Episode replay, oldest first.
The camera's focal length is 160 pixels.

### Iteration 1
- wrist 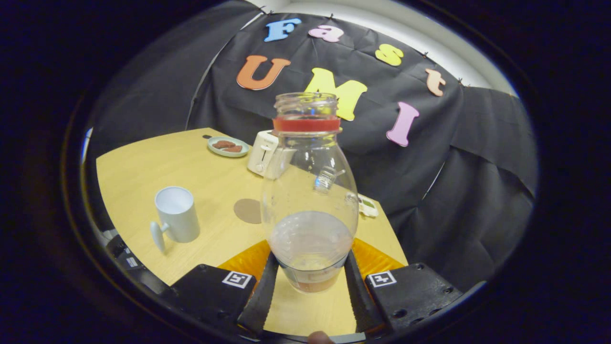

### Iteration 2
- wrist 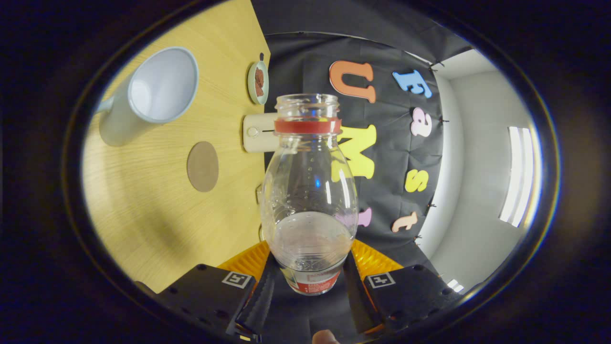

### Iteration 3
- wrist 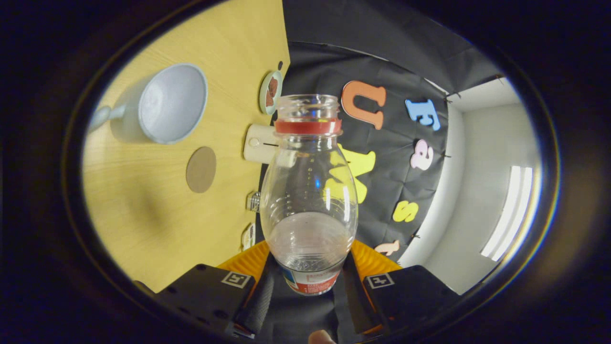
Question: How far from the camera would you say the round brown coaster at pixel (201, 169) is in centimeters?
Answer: 27.2 cm

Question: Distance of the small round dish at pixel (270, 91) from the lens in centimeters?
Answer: 50.0 cm

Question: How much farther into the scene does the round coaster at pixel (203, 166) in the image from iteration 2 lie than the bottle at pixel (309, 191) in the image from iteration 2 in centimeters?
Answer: 17.4 cm

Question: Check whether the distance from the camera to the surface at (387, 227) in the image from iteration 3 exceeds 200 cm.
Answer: no

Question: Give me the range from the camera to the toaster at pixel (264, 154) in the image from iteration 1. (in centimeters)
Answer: 51.3 cm

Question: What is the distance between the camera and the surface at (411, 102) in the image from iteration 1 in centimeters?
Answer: 69.5 cm

